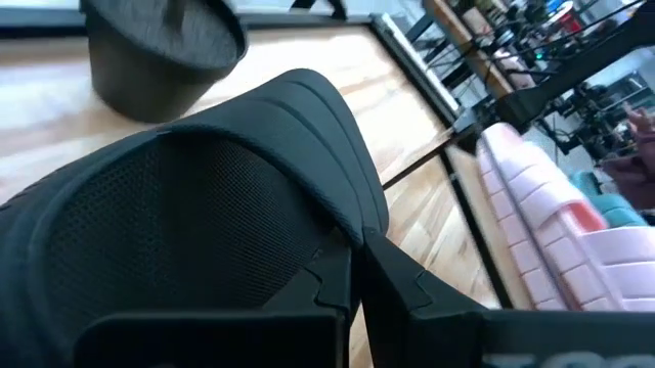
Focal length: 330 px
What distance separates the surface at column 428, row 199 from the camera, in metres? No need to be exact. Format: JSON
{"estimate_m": 0.57}
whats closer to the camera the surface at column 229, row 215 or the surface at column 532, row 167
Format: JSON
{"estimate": "surface at column 229, row 215"}
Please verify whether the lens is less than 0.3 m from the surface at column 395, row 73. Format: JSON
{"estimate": false}
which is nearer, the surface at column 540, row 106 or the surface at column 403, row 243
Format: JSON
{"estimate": "surface at column 403, row 243"}
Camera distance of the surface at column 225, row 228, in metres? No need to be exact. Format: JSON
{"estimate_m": 0.12}
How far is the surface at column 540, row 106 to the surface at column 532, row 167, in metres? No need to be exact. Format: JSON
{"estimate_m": 0.48}
